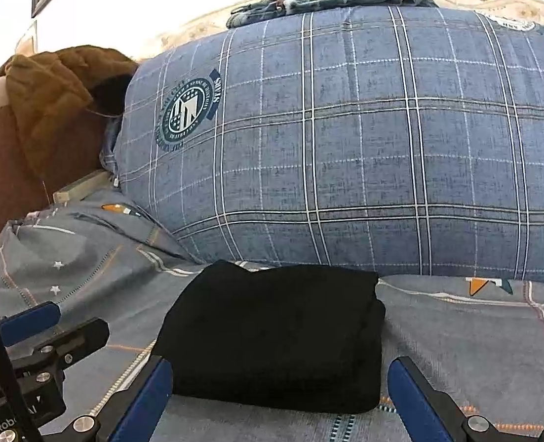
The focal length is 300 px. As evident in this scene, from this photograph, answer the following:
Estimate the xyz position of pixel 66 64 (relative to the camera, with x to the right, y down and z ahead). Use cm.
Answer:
(-47.5, -40.0, 53.1)

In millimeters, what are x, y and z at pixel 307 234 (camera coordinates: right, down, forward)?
(53, 20, 453)

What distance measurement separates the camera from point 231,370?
20.5 centimetres

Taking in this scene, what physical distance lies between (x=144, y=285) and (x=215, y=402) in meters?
0.289

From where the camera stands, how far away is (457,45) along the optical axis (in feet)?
1.145

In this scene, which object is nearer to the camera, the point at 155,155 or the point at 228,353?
the point at 228,353

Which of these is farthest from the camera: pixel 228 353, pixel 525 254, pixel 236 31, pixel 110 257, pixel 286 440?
pixel 236 31

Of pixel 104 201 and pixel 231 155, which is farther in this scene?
pixel 104 201

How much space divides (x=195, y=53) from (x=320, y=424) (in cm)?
64.2

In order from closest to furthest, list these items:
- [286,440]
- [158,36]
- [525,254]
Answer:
[286,440] < [525,254] < [158,36]

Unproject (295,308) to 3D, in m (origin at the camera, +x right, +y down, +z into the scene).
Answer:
(0.020, 0.074, 0.250)

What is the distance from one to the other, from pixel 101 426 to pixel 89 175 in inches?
28.59

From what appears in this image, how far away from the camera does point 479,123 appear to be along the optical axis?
342 millimetres

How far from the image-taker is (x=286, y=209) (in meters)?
0.459

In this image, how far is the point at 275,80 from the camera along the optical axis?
1.520 ft

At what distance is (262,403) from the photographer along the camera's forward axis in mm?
209

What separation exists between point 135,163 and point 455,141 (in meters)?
0.577

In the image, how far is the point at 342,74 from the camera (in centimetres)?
41.9

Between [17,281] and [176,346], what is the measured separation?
0.306 metres

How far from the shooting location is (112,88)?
62.8 centimetres

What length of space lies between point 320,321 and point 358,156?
266mm

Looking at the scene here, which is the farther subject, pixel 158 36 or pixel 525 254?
pixel 158 36

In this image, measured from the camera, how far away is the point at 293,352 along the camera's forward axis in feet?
0.679
